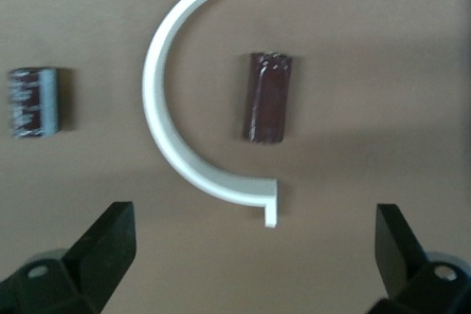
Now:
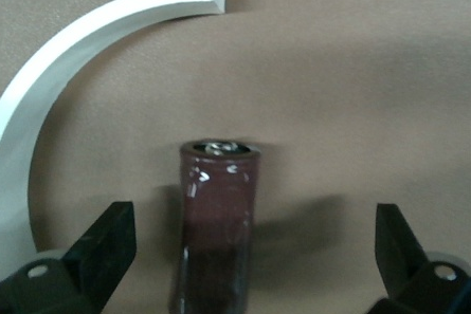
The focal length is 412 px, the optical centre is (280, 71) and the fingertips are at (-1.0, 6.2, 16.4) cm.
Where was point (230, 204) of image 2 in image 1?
[278, 80]
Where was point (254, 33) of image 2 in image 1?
out of view
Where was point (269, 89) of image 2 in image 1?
[297, 25]
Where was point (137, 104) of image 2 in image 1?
[223, 31]
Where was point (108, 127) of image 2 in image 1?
[208, 43]
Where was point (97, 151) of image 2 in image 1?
[203, 56]
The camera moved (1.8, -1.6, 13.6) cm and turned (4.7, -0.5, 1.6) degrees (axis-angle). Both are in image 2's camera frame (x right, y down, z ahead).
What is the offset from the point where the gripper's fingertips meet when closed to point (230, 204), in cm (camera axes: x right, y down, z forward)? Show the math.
Match in image 1: (278, 80)
Lens distortion: small
Corrected for the turn = (278, 80) rotated by (-4.7, 0.5, -1.6) degrees = (282, 114)
Parallax in y = 114 - 204 = -90 px
Pixels from centre = 114 - 71 = 43 px
Depth = (focal length * move down - pixels from centre * move ahead) / parallax = (412 * (-1.6) - 43 * 13.6) / (-90) = (-659.2 - 584.8) / (-90) = -1244 / (-90) = 13.8 cm
Right of the camera = (x - centre x) * depth / focal length = (230 - 280) * 13.8 / 412 = -1.7 cm
Down from the camera = (y - centre y) * depth / focal length = (204 - 71) * 13.8 / 412 = 4.5 cm
From the fingertips = (right, down, depth) - fingertips = (-1.7, 4.5, 13.8) - (-1.0, 6.2, 16.4) = (-0.7, -1.7, -2.6) cm
Between the fingers? no
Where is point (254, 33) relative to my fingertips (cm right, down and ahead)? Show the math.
Match in image 1: out of view, so can't triangulate
Depth by eye ≈ 16.4 cm
Right of the camera = (x - centre x) * depth / focal length = (254 - 280) * 16.4 / 412 = -1.0 cm
Down from the camera = (y - centre y) * depth / focal length = (33 - 71) * 16.4 / 412 = -1.5 cm
From the fingertips = (right, down, depth) - fingertips = (-1.0, -1.5, 16.4) - (-1.0, 6.2, 16.4) = (0.0, -7.7, 0.0) cm
Between the fingers? no
